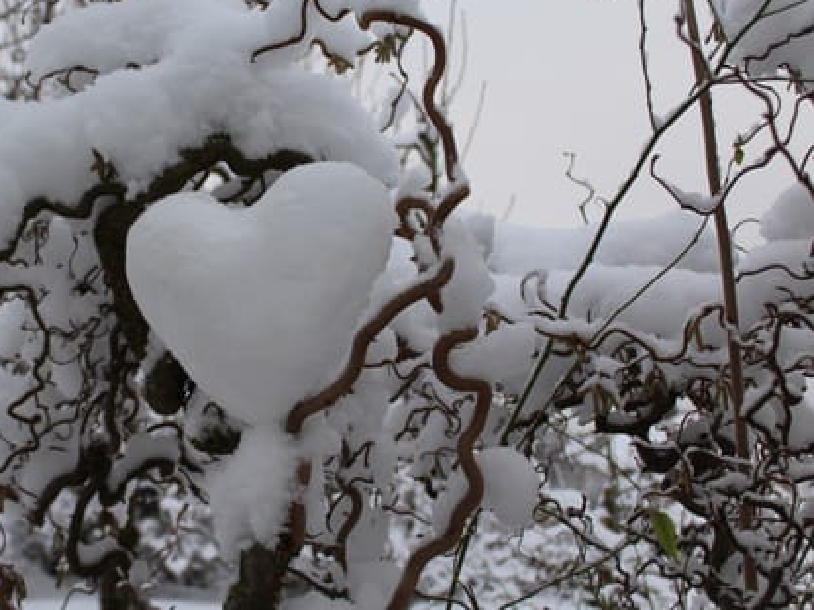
the brown branch near (x=718, y=230) distance to camera: 1274 millimetres
the snow heart near (x=263, y=283) - width: 205 millimetres
depth of the snow heart near (x=263, y=283): 1111 millimetres
the snow heart near (x=263, y=283)–the brown branch near (x=718, y=230) distance: 429 millimetres
